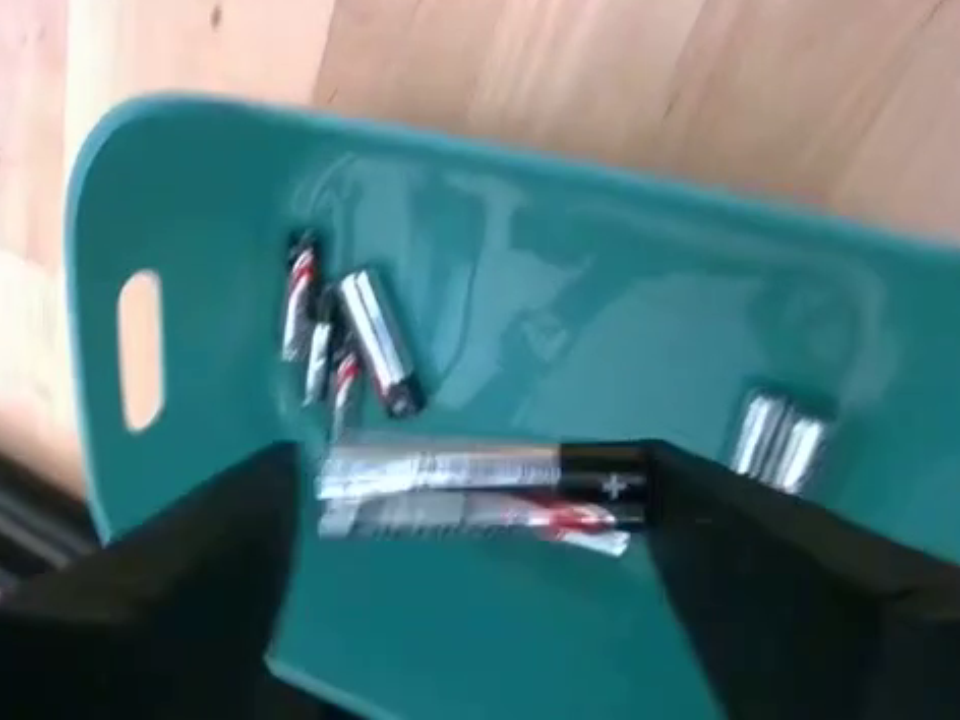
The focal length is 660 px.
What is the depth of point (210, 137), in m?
0.154
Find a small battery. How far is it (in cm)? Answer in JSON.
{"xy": [365, 304], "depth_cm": 21.0}
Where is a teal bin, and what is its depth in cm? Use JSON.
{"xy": [613, 293], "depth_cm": 18.9}
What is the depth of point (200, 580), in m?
0.067
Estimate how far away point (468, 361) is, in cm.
21.3
